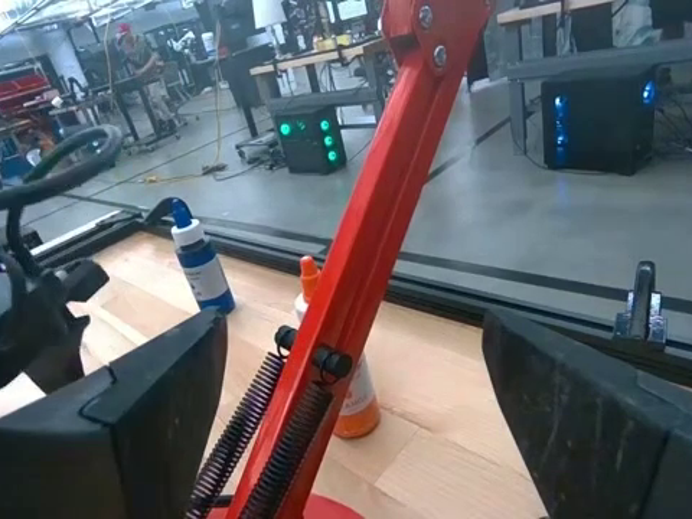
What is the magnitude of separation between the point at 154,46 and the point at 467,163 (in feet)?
8.842

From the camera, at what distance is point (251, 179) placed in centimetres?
366.8

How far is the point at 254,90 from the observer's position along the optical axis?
3537mm

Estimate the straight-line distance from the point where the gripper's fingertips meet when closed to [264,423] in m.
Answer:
0.036

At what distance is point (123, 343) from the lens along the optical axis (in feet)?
1.469

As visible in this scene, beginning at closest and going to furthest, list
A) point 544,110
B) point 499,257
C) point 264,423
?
point 264,423, point 499,257, point 544,110

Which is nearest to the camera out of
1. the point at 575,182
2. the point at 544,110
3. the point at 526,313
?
the point at 526,313

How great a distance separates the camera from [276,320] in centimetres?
42.5

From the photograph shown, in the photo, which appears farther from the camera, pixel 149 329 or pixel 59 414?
pixel 149 329

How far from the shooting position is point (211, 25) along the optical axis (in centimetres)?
372.4

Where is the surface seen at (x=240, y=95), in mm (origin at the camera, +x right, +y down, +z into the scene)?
(-816, -1254, 3536)

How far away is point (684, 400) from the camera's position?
0.067 meters

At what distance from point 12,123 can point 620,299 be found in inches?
164.42

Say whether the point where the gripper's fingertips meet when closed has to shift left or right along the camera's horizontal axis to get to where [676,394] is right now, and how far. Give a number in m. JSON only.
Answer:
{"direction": "right", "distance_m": 0.043}

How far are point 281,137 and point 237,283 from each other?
326.7 centimetres

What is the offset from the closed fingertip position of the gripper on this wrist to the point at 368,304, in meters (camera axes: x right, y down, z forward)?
(0.002, -0.007, 0.014)

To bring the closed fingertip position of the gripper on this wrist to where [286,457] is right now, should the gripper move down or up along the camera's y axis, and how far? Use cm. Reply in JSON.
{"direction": "down", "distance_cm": 3.0}

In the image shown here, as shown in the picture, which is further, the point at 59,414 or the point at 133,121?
the point at 133,121

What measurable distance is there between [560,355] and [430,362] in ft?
0.847

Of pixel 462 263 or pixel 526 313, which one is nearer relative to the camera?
pixel 526 313

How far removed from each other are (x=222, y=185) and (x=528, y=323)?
3.833 meters

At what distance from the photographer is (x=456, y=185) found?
2872 millimetres

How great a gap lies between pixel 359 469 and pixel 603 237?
2089 millimetres

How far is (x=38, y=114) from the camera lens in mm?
3566

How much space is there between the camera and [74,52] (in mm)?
3563

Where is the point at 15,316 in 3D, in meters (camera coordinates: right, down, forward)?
(-0.154, 0.027, 0.207)

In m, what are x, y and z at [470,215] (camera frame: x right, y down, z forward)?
(0.647, -0.230, 2.491)
